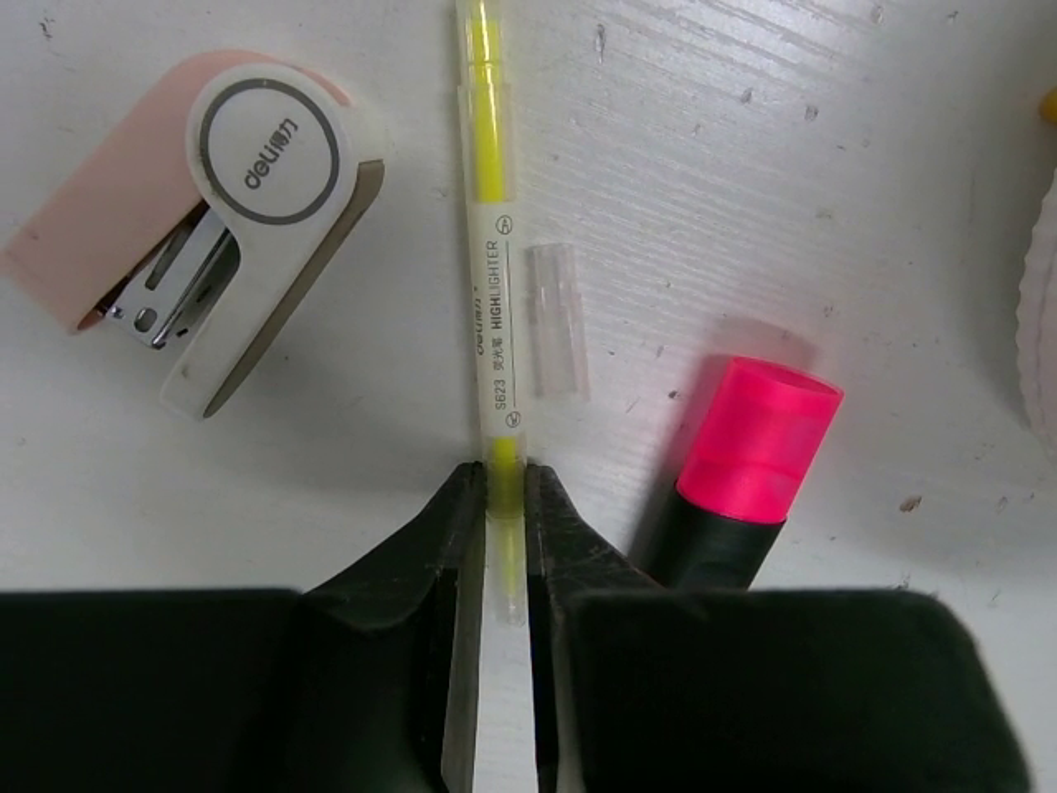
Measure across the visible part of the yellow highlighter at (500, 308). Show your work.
Physical span: about 1.1 cm
Endpoints: (473, 310), (523, 307)
Span in pixels = sqrt((523 - 473)^2 + (310 - 307)^2) = 50 px
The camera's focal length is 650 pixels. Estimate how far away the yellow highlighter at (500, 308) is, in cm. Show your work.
Distance from the camera = focal length * physical span / span in pixels = 650 * 1.1 / 50 = 14.3 cm
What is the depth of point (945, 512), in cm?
16.5
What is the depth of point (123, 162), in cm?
10.2
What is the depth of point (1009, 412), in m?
0.15
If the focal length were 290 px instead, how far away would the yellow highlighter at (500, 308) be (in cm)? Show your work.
Distance from the camera = focal length * physical span / span in pixels = 290 * 1.1 / 50 = 6.4 cm
